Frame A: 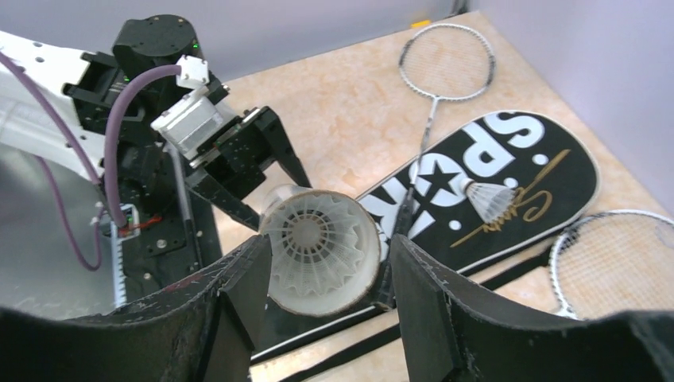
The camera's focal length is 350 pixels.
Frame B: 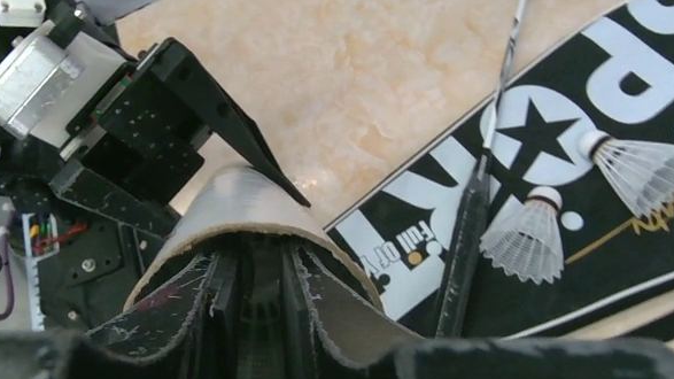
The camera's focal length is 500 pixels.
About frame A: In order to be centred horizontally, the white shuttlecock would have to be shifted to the left.
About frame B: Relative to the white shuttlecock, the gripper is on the left.
